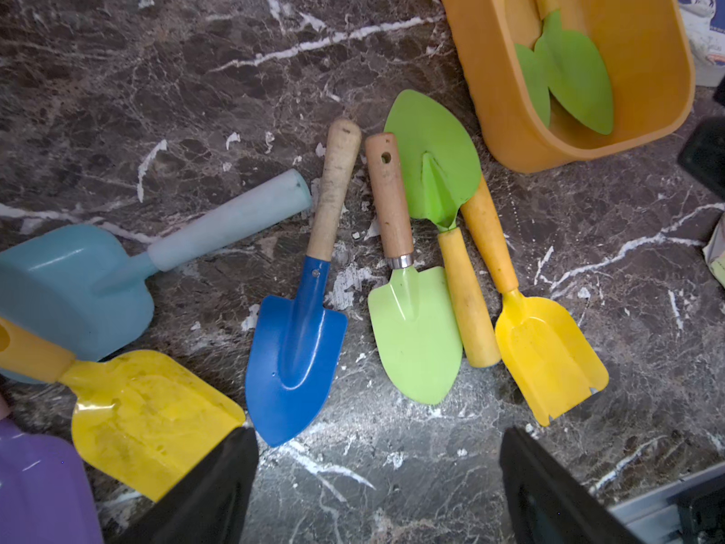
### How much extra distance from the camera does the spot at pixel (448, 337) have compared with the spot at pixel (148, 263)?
4.3 cm

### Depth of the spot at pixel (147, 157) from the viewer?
21.0 cm

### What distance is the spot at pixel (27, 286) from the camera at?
18.4 cm

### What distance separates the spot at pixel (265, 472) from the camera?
21.4 cm

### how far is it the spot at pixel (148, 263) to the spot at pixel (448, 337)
21.0 cm

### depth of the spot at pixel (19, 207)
19.6 cm

